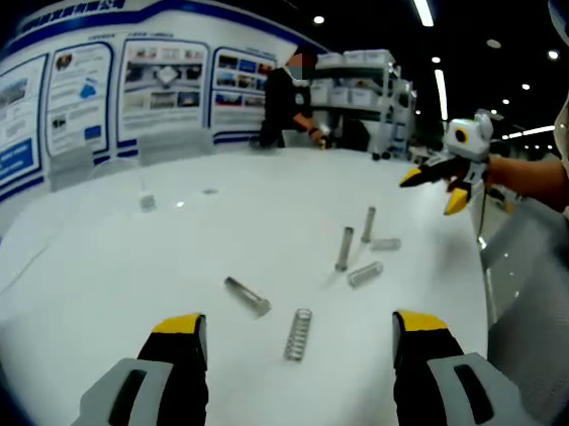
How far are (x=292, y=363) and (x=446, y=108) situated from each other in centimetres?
556.9

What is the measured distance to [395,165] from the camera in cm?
122.2

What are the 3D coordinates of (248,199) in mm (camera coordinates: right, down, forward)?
(-82, -31, 478)

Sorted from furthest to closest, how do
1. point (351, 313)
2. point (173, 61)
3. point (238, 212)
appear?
point (173, 61), point (238, 212), point (351, 313)

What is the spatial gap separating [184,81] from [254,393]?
230.3cm

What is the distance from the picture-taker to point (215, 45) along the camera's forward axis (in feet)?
5.54

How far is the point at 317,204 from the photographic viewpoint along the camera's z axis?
470mm

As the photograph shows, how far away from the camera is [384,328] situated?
0.561 ft

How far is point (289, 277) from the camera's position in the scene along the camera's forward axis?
0.24 meters

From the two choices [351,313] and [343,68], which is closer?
[351,313]

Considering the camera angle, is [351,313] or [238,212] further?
[238,212]

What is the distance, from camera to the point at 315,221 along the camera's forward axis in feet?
1.27

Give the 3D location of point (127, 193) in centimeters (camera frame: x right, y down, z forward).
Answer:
(-44.4, -5.6, 48.8)

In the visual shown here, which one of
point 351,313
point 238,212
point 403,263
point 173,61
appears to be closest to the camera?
point 351,313

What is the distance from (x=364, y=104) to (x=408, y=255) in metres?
2.56

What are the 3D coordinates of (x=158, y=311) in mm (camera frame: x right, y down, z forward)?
(-130, 99, 174)

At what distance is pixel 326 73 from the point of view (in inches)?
98.86

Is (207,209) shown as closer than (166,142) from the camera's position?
Yes

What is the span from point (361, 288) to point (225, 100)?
2401mm

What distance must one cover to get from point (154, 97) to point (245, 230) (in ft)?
6.45

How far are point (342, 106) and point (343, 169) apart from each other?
79.06 inches

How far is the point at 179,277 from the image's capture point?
22.7 cm

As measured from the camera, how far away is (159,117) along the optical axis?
1.63 m
